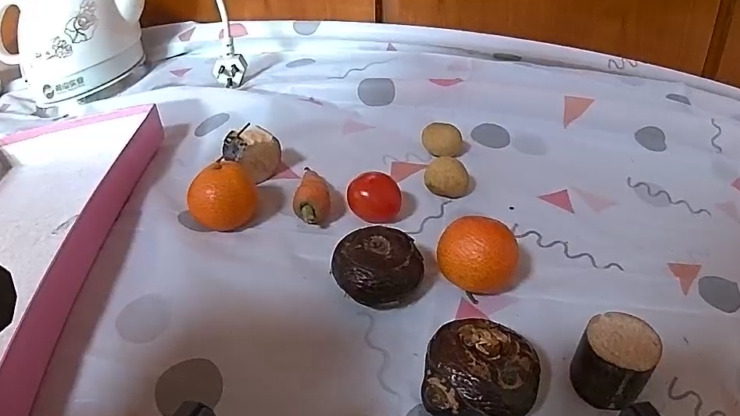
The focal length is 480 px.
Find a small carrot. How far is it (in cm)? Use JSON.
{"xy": [310, 204], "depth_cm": 26.0}
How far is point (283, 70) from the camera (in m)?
0.448
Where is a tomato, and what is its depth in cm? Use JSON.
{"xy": [376, 197], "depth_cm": 26.5}
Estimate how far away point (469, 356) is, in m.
0.178
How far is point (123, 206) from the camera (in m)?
0.270
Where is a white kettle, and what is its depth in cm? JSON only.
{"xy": [80, 41], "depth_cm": 37.1}
